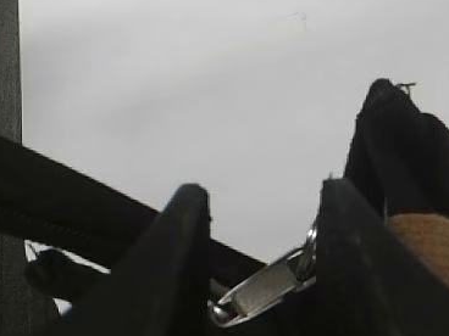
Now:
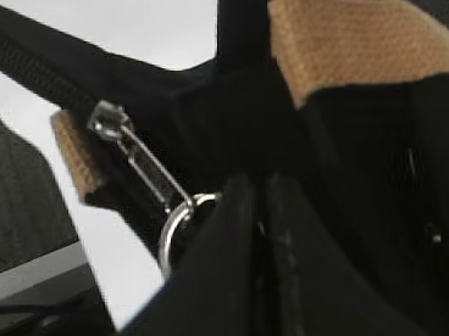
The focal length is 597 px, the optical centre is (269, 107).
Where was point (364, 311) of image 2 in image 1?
on the gripper
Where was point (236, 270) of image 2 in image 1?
on the gripper
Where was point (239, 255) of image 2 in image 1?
on the gripper
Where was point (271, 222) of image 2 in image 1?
on the gripper
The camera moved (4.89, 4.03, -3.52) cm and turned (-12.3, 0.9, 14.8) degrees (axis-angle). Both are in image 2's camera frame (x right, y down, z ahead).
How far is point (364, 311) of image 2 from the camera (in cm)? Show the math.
Match in image 1: it moves with the camera, so can't triangulate
Depth ~ 7.5 cm
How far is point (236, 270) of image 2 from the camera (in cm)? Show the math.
Match in image 1: it moves with the camera, so can't triangulate
Depth ~ 8.5 cm
